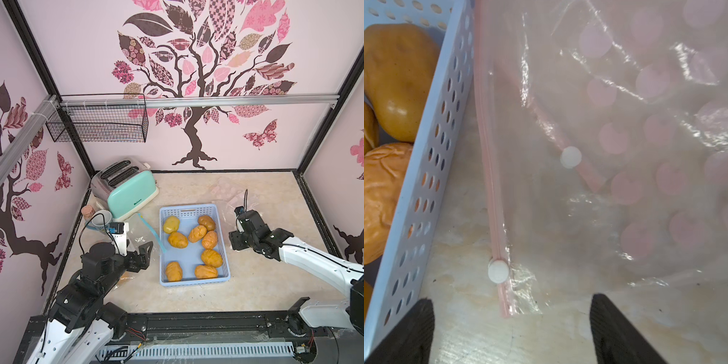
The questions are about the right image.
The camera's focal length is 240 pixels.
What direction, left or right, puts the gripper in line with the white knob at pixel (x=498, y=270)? left
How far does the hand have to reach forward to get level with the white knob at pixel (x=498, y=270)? 7.4 cm
